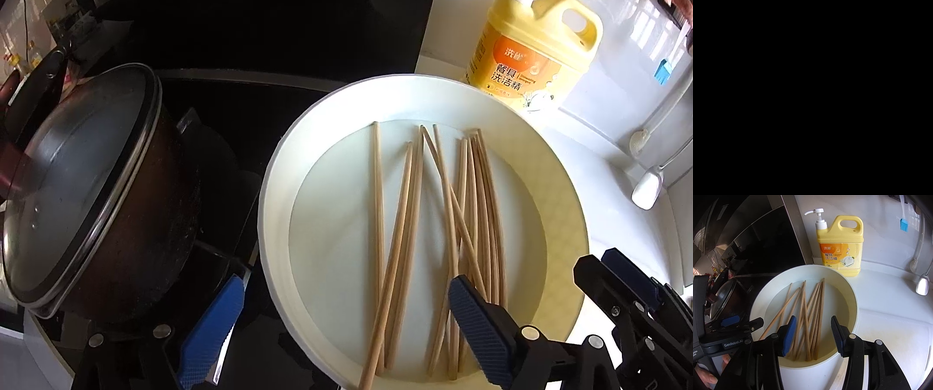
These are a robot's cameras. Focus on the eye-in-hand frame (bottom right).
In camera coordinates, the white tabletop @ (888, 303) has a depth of 0.228 metres.
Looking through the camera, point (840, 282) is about 0.246 metres away.
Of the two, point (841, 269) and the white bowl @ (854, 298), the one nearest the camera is the white bowl @ (854, 298).
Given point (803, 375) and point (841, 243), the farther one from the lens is point (841, 243).
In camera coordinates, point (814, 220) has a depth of 0.249 metres.
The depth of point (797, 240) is 0.263 metres.
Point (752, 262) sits 0.425 metres from the camera.
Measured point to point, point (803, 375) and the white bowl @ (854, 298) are 0.230 metres apart.
